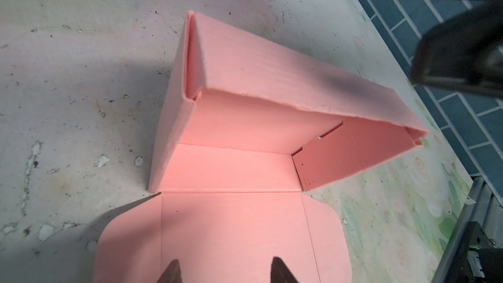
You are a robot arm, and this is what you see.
Relative to the jaws, the side-to-side position of the box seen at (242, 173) is 1.9 centimeters right.
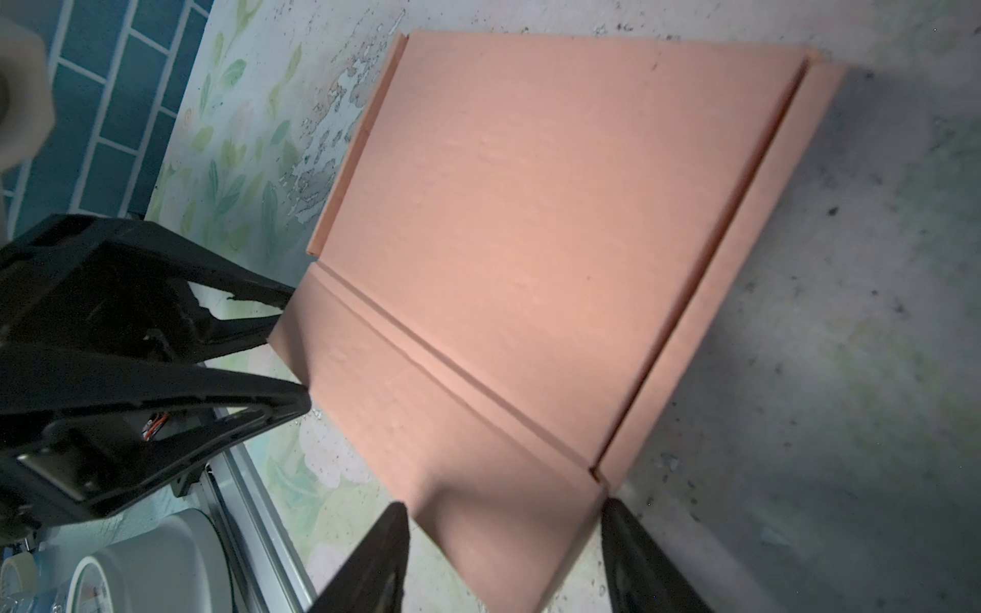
Relative to the jaws, the side-to-side position of the box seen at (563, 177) is 2.0 centimeters right.
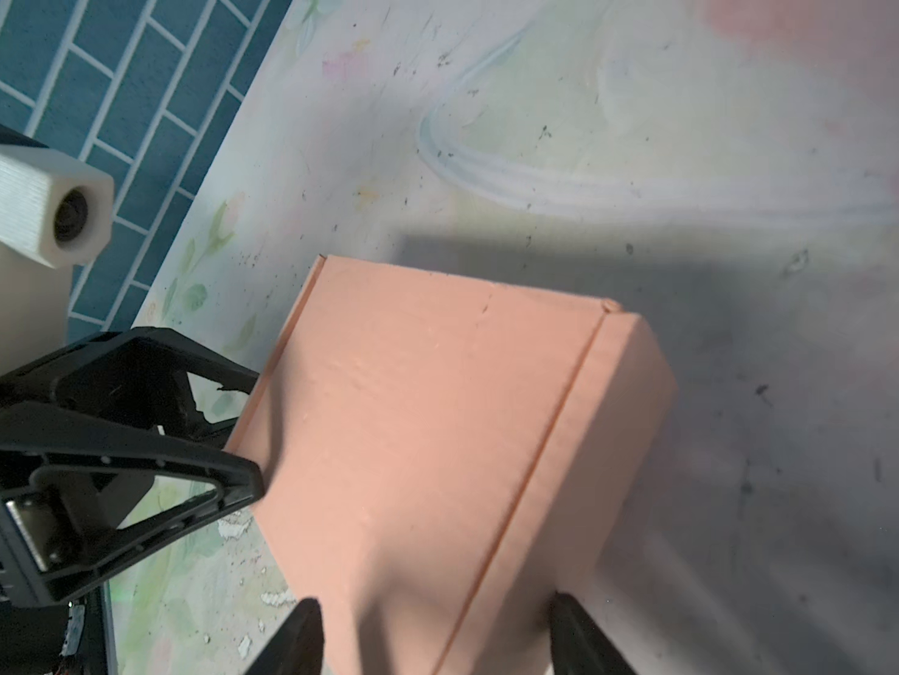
Relative to the jaws, the side-to-side position of the paper box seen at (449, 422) is 0.7 centimeters right.
